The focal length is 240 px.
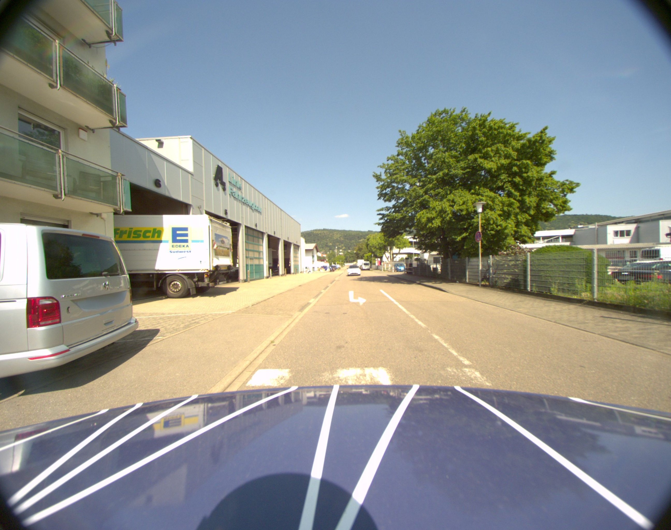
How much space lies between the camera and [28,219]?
6.16 meters

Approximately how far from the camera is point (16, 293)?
240cm

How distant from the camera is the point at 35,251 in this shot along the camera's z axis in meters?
2.56

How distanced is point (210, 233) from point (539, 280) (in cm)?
1340

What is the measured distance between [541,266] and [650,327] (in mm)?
4175

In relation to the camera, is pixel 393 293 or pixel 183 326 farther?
pixel 393 293

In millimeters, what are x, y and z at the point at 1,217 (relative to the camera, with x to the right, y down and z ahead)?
(-8109, -1209, 5692)

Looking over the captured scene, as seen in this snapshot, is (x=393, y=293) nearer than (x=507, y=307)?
No

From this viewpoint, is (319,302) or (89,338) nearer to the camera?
(89,338)

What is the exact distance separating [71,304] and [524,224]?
871 inches

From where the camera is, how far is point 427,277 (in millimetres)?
22299

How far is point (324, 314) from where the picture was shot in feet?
26.1

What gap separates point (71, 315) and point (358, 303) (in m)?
8.26

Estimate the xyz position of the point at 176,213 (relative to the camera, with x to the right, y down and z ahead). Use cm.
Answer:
(-889, -298, 1303)

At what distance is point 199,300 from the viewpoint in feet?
35.5

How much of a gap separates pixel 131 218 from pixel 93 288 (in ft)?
28.9

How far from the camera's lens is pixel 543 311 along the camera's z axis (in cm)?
730

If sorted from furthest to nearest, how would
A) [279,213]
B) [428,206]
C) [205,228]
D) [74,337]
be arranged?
[279,213] > [428,206] > [205,228] > [74,337]

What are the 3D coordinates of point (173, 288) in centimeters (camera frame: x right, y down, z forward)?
(-706, 89, 1019)

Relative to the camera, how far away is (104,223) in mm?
8151

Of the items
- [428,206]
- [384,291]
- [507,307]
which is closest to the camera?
[507,307]

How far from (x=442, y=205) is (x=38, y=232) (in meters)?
17.2

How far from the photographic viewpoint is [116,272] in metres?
3.90
